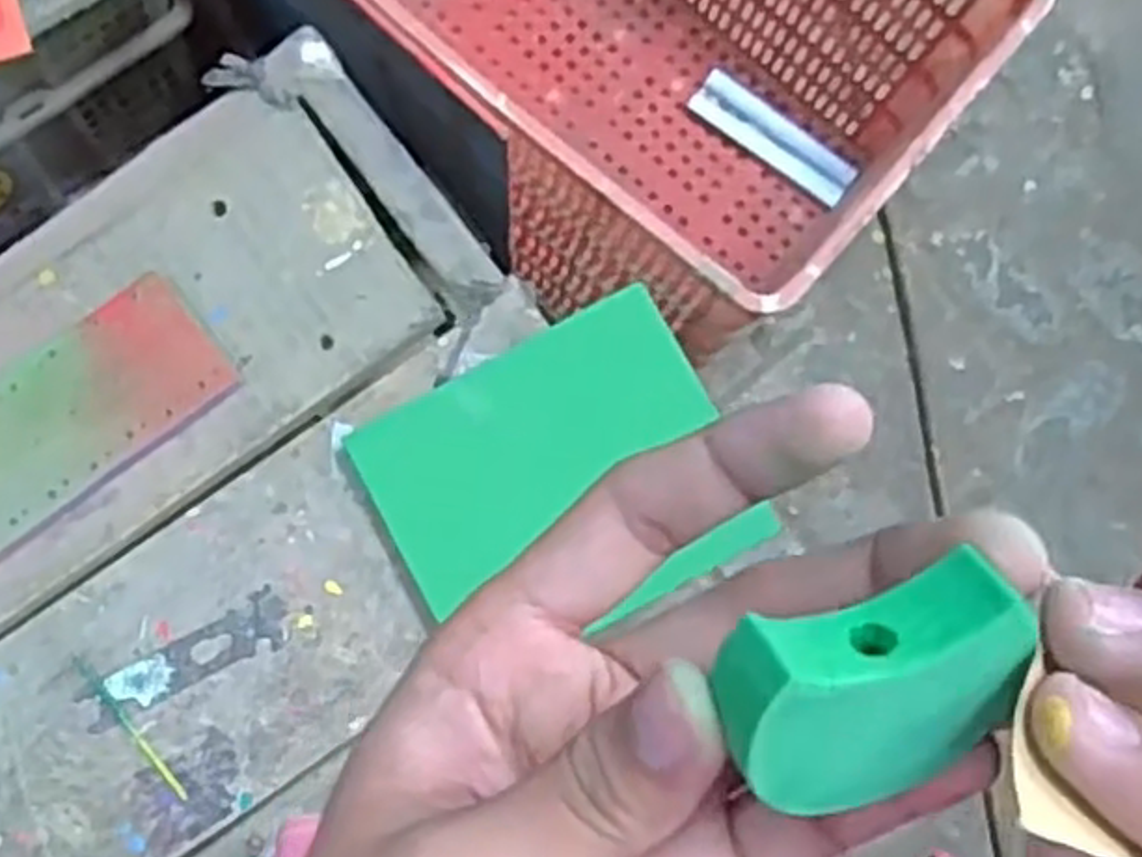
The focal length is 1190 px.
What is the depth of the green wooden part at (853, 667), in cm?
16.3
